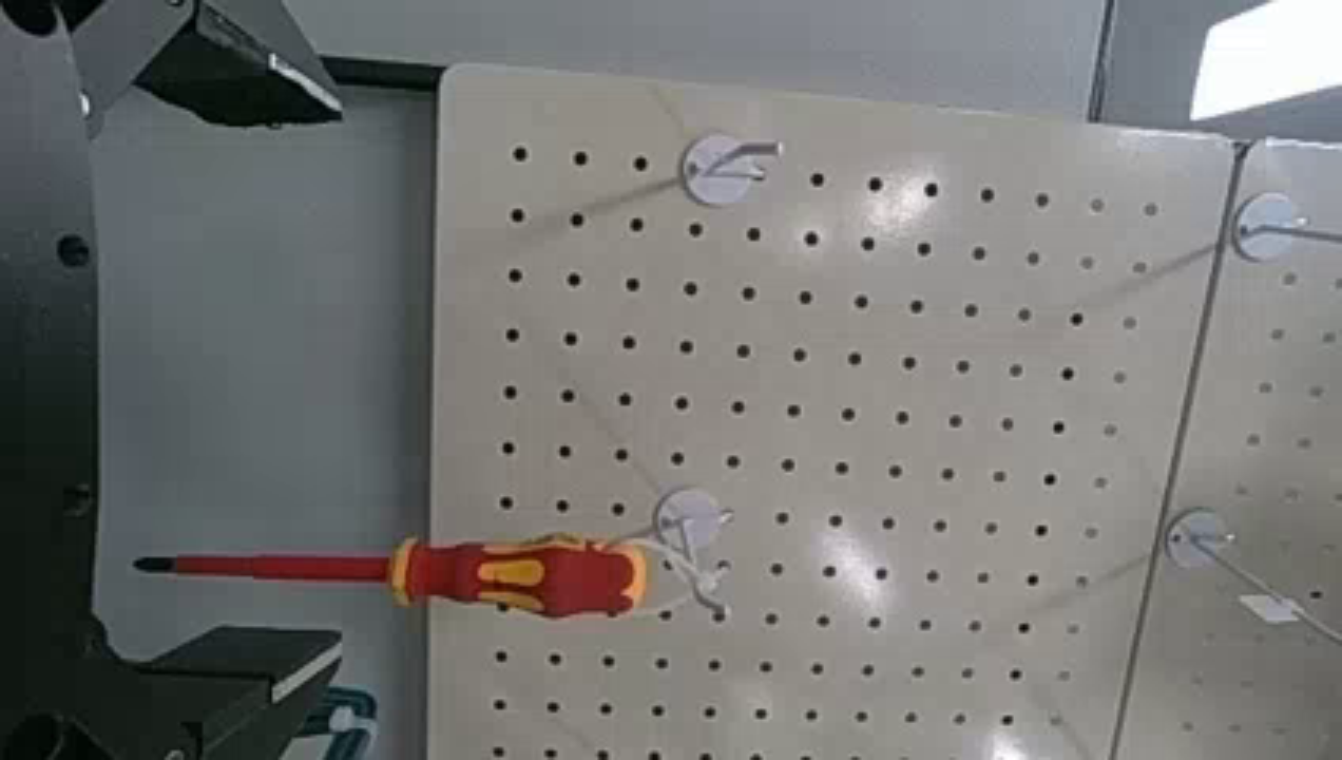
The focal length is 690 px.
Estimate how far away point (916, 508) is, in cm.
36.8
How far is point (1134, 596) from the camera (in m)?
0.39
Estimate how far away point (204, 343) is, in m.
0.36
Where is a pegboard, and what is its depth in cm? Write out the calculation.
Pixel: (878, 349)
Edge pixels: (433, 409), (1165, 468)
Apparent size = sqrt((1165 - 433)^2 + (468 - 409)^2) = 734 px
Actual size ≈ 39.3 cm
Distance from the camera = focal length * actual size / apparent size = 690 * 39.3 / 734 = 36.9 cm
